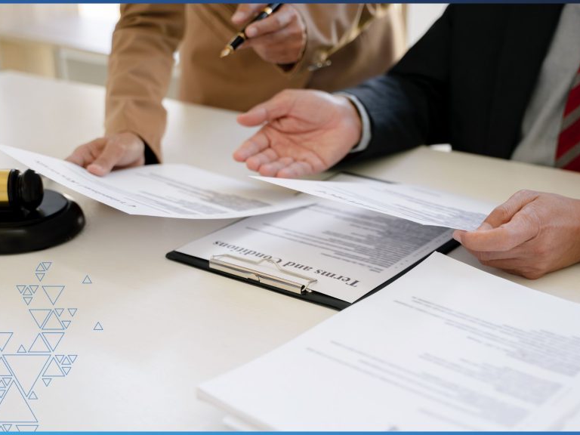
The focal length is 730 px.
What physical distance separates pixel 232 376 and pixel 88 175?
537 mm

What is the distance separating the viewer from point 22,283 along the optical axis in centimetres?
88

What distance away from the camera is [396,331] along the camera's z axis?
71cm

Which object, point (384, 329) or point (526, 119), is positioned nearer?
point (384, 329)

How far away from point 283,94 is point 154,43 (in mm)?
359

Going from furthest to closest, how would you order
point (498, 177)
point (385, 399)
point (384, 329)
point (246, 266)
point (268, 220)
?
1. point (498, 177)
2. point (268, 220)
3. point (246, 266)
4. point (384, 329)
5. point (385, 399)

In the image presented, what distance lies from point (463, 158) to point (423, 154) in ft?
0.25

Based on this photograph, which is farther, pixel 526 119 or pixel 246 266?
pixel 526 119

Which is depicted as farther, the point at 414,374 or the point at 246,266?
the point at 246,266

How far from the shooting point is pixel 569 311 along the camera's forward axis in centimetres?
75

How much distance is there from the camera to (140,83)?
1.33m

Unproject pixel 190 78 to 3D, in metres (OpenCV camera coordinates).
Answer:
(-0.25, -0.36, 1.87)

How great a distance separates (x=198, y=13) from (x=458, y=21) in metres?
0.63

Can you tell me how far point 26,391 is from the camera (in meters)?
0.68

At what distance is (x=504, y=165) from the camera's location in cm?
131

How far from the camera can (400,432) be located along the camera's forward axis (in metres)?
0.57

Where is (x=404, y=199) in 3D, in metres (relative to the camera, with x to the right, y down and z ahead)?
(0.15, -0.02, 0.97)

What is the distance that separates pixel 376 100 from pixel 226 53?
0.29 m

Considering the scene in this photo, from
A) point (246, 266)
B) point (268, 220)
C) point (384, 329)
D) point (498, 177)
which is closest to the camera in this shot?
point (384, 329)

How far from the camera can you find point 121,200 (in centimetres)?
95

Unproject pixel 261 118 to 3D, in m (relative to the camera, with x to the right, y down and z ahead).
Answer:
(-0.05, -0.16, 1.19)

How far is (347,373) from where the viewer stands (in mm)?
642

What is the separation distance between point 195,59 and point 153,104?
56 centimetres
